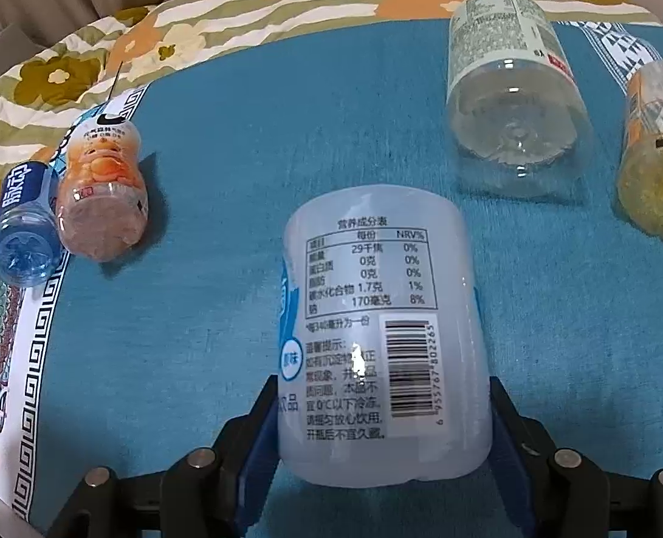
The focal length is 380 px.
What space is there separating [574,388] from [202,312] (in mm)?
166

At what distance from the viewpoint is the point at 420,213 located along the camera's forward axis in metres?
0.094

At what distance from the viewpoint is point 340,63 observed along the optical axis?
0.772ft

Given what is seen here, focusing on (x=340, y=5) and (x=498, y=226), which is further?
(x=340, y=5)

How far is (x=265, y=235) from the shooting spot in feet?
0.595

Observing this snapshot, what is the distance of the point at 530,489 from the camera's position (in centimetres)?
5.9

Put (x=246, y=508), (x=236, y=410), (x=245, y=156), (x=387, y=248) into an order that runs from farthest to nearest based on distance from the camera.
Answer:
(x=245, y=156) > (x=236, y=410) > (x=387, y=248) > (x=246, y=508)

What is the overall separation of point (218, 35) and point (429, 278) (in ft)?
2.953

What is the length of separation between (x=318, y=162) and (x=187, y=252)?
0.278ft

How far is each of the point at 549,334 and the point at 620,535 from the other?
91 millimetres

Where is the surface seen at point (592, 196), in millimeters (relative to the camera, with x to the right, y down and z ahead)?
(123, -37, 145)

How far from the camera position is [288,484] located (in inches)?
5.01

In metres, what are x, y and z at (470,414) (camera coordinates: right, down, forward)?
(0.033, 0.035, 0.080)

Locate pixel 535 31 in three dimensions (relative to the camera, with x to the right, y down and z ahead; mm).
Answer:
(85, -107, 122)

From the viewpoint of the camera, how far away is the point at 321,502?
0.397ft

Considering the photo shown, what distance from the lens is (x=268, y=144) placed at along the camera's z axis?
0.694ft

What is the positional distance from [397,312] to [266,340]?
88 millimetres

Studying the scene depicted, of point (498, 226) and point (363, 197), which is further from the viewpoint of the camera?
point (498, 226)

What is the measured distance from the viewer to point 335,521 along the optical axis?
0.116 metres

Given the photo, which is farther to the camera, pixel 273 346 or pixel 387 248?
pixel 273 346

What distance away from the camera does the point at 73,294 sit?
209 mm

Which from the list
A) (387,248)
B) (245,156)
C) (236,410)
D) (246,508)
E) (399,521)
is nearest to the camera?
(246,508)

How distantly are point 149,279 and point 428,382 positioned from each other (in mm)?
170
